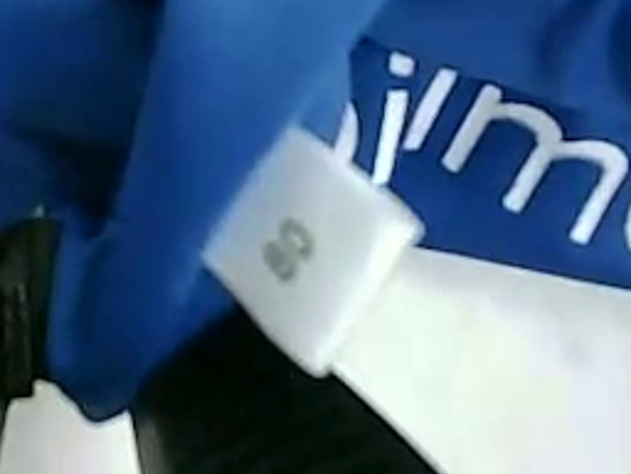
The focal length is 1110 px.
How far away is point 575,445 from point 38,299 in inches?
3.09

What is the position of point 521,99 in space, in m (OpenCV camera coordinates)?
(0.026, -0.017, 0.145)

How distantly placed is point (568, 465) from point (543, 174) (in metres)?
0.04

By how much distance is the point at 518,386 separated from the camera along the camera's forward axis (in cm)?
16.0

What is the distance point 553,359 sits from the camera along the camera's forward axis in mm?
159

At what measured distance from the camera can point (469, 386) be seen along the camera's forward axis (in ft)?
0.53

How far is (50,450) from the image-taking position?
0.546ft

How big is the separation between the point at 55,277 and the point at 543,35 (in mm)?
67

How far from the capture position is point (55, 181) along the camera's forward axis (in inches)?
5.12

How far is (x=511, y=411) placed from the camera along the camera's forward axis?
16.0 cm

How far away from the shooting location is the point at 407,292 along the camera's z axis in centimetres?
15.9

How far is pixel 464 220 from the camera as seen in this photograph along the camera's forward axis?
6.02 inches

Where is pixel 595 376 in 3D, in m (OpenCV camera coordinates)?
(0.036, 0.018, 0.159)

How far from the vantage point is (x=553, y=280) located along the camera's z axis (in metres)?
0.16

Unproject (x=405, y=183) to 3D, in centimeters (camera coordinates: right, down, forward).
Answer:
(1.2, -0.7, 15.1)
